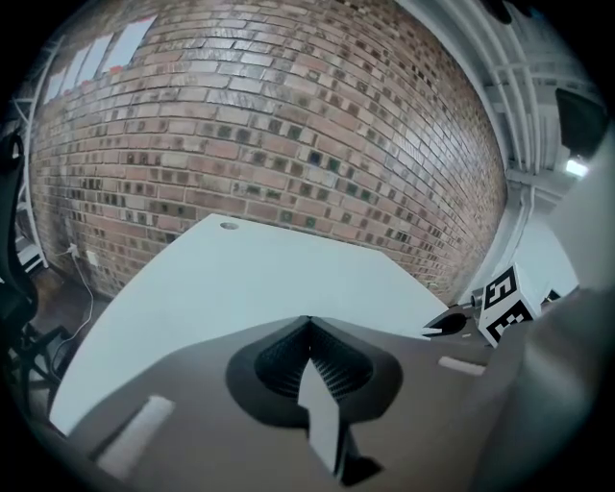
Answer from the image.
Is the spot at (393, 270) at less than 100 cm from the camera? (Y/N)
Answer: Y.
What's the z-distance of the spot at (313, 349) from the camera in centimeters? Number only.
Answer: 9.6
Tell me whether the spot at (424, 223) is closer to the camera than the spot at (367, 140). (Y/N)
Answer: N.
